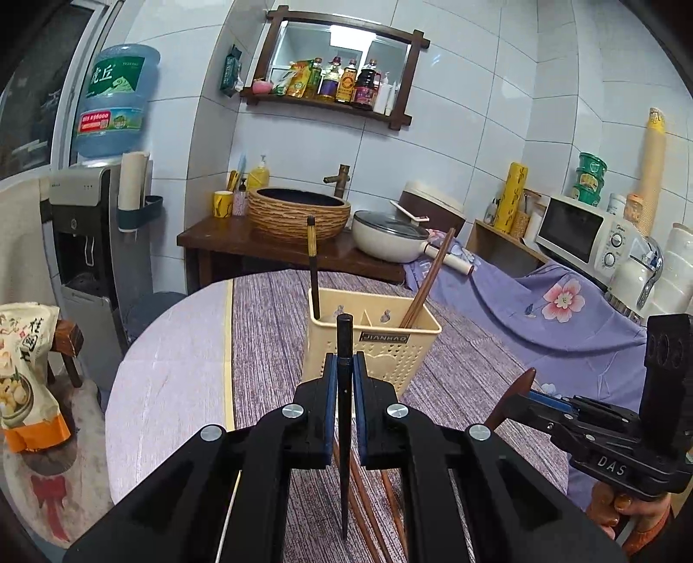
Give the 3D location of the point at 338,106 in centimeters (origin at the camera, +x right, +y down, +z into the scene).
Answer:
(-3.1, -77.3, 91.8)

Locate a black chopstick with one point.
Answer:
(344,433)

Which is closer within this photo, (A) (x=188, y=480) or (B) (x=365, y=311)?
(A) (x=188, y=480)

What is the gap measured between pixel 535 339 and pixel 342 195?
3.092 feet

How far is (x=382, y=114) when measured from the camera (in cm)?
94.9

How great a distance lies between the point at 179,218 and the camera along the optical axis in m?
0.787

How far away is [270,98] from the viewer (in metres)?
0.896

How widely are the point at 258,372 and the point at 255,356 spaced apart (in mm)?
34

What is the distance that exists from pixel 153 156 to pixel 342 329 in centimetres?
99.4

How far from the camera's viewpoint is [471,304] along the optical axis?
812mm

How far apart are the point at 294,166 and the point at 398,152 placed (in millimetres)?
490

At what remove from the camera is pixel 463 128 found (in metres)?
1.051

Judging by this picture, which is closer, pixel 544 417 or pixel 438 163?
pixel 544 417

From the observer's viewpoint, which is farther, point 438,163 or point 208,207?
point 438,163

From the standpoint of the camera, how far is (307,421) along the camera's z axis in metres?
0.078

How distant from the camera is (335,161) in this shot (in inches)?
43.84

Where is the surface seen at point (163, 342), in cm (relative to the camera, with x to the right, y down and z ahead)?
(-29.5, 8.2, 34.9)

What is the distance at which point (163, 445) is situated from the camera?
212 mm
